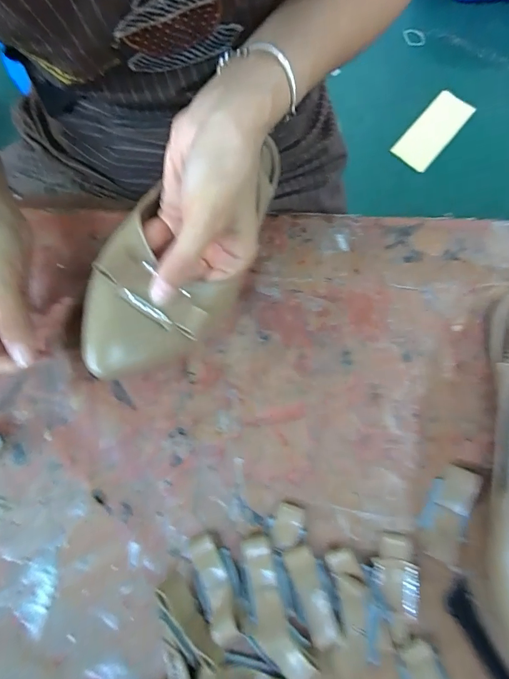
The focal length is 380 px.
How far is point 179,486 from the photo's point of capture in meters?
0.290

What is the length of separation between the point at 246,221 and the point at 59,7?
0.457 feet

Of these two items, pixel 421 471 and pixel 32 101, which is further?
pixel 32 101

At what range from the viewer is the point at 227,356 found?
309mm

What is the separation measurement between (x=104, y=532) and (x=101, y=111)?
1.163 feet

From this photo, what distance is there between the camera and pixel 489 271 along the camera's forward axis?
321 mm

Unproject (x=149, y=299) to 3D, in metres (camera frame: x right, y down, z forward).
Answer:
(-0.061, -0.023, 0.220)

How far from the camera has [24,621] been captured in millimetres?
272

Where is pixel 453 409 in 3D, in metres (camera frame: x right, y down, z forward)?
(0.154, 0.055, 0.293)

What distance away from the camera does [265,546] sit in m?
0.271

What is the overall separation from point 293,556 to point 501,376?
194 millimetres

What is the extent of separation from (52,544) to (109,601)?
0.060 meters

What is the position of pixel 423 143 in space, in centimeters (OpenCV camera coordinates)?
(51.2, -59.3, 114.1)

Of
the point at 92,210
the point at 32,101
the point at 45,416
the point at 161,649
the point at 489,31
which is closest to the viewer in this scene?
the point at 161,649

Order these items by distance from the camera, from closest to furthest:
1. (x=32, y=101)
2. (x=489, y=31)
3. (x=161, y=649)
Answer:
(x=161, y=649) < (x=32, y=101) < (x=489, y=31)

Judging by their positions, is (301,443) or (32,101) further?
(32,101)

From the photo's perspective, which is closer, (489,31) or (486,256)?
(486,256)

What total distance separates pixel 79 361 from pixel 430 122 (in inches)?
50.00

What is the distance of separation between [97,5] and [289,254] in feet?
0.655

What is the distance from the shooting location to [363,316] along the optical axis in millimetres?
316

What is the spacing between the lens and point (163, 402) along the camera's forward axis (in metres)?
0.306

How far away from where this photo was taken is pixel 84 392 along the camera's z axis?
306 mm

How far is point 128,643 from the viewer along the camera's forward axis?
27.3cm
